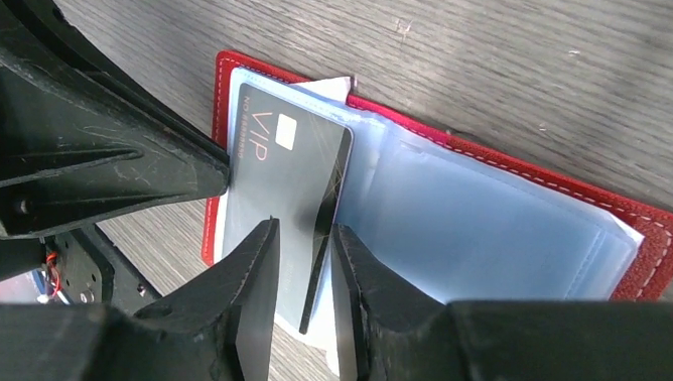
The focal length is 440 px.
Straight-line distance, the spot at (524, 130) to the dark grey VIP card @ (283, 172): seventy-nine millimetres.
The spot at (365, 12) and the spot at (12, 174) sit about one hundred twenty-four millimetres from each other.
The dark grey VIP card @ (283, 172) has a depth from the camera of one hundred fifty-five millimetres.
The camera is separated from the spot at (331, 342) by one hundred sixty-six millimetres.
